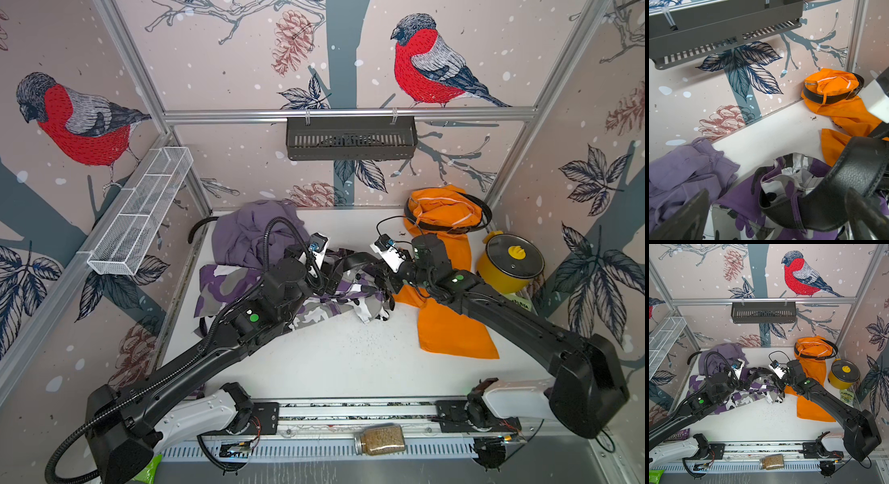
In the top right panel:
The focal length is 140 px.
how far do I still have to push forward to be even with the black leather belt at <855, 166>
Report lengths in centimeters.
3.3 cm forward.

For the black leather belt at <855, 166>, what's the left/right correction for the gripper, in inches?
Just about 3.0 in right.

